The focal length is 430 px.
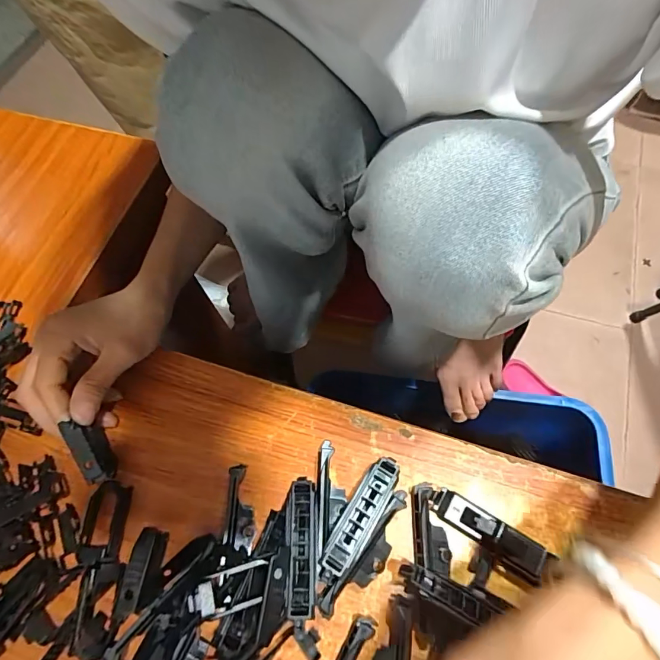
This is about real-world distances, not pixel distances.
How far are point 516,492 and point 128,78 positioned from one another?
78.1 cm

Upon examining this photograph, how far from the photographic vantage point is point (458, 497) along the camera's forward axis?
27.3cm

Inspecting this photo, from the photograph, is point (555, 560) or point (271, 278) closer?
point (555, 560)

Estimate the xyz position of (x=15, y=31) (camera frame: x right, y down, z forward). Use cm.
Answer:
(-113.2, -107.4, 153.9)

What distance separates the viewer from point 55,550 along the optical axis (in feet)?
0.90

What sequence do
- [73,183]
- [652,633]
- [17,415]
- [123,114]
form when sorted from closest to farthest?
1. [652,633]
2. [17,415]
3. [73,183]
4. [123,114]

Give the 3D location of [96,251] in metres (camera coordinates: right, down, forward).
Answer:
(-0.208, -0.070, 0.381)

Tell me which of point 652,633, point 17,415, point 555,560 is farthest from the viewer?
point 17,415

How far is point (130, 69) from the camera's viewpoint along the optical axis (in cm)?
66.3

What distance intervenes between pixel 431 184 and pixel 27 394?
10.69 inches

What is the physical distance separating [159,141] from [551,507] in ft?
1.08

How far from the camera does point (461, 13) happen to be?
0.17 meters

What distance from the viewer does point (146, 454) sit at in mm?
301

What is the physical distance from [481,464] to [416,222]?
0.581 feet

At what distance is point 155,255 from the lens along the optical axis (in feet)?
1.11

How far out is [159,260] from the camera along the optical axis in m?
0.34

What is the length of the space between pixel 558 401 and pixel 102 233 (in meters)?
0.59

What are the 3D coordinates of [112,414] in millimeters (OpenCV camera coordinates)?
(-157, 61, 308)

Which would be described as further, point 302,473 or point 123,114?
point 123,114

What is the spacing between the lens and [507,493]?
10.98 inches

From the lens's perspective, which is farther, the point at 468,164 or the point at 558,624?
the point at 468,164

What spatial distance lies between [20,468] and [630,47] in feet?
1.36

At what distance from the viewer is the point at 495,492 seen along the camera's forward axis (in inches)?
10.97
